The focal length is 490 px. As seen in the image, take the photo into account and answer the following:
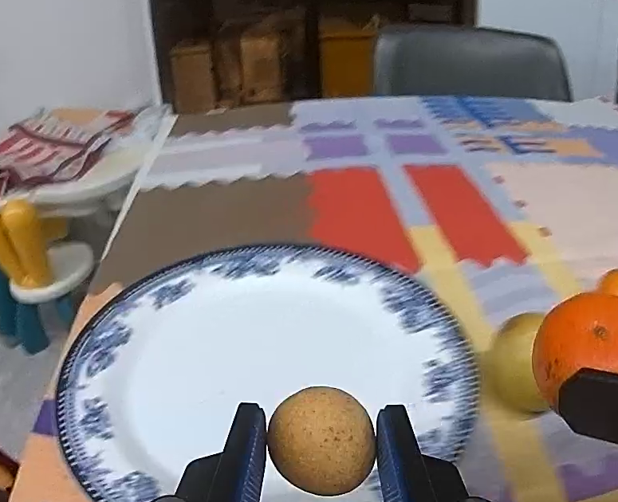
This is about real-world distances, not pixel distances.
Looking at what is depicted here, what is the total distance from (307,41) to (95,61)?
2.445ft

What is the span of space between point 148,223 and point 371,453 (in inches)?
13.16

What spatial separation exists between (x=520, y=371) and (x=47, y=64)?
5.622 feet

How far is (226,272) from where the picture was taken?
318mm

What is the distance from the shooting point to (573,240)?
0.357 m

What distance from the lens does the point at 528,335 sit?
0.683 feet

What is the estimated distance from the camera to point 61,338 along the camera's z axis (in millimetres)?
1342

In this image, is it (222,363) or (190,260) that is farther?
(190,260)

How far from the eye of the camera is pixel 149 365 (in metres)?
0.254

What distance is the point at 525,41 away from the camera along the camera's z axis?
74.4 cm

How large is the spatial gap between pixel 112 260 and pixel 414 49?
588 millimetres

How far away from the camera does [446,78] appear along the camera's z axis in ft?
2.406

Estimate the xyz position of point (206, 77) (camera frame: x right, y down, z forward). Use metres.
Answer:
(-0.288, -0.493, 1.308)

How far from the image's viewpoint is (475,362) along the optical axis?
0.253 meters

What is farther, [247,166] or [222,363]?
[247,166]

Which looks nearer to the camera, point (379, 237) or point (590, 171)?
point (379, 237)

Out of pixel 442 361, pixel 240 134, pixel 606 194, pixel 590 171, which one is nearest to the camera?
pixel 442 361

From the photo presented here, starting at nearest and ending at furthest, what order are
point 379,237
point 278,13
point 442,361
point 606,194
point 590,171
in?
1. point 442,361
2. point 379,237
3. point 606,194
4. point 590,171
5. point 278,13

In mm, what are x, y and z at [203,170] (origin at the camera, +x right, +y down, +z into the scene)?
(-108, -83, 492)

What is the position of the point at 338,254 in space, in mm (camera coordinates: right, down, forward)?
(19, 2, 324)

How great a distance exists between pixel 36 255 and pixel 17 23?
2.857ft

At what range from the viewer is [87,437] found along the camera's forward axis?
202 mm

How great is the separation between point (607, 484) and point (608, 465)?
11 millimetres
